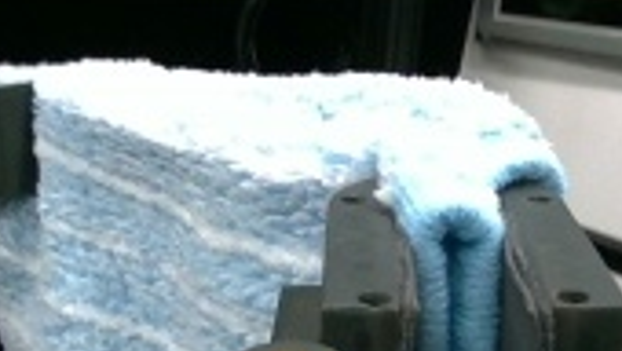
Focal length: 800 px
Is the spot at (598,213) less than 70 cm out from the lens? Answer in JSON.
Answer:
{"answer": false}
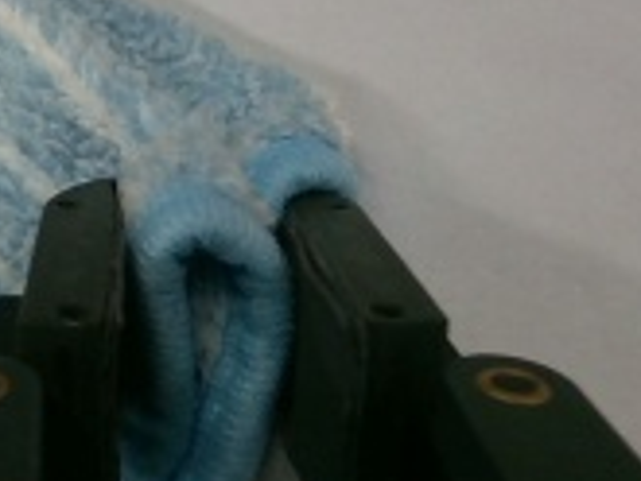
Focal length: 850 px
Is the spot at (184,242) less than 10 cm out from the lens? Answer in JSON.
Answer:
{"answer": true}
